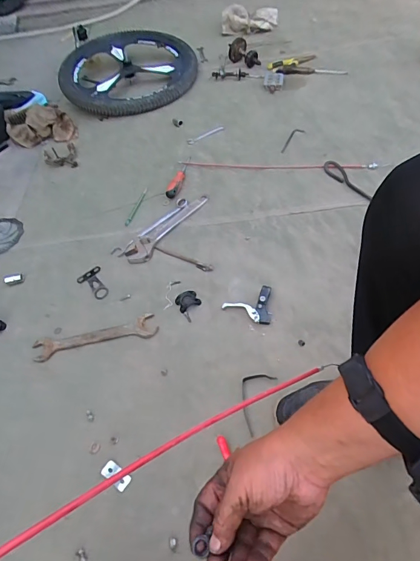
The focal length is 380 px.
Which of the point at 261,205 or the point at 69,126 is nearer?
the point at 261,205

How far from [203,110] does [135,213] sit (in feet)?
1.774

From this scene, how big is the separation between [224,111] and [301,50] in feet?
1.967

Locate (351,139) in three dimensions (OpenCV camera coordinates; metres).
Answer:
(0.416, -0.413, 1.111)

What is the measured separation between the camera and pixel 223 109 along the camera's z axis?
1.317 metres

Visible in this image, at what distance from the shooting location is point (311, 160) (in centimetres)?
108.5

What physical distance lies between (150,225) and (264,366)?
1.696 ft

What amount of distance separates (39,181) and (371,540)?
1229 millimetres

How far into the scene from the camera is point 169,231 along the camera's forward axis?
3.303ft

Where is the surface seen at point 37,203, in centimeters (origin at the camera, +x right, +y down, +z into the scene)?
(-52.2, -23.2, 114.8)

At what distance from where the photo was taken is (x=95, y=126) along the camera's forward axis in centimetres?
139.9

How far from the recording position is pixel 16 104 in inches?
57.99

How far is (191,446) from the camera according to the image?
66.0 cm

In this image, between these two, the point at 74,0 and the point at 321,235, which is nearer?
the point at 321,235

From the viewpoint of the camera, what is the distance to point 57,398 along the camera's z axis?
742mm

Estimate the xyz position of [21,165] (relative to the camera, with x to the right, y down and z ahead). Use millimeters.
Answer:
(-626, -383, 1257)

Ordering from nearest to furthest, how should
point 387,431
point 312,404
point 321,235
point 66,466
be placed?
point 387,431 < point 312,404 < point 66,466 < point 321,235

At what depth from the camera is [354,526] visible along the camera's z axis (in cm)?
56.3

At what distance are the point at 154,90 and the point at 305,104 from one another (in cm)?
58.4

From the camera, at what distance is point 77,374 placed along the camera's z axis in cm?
76.1

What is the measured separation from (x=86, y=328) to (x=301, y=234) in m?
0.555

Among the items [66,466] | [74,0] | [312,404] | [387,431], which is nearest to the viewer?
[387,431]

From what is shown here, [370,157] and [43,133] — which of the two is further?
[43,133]
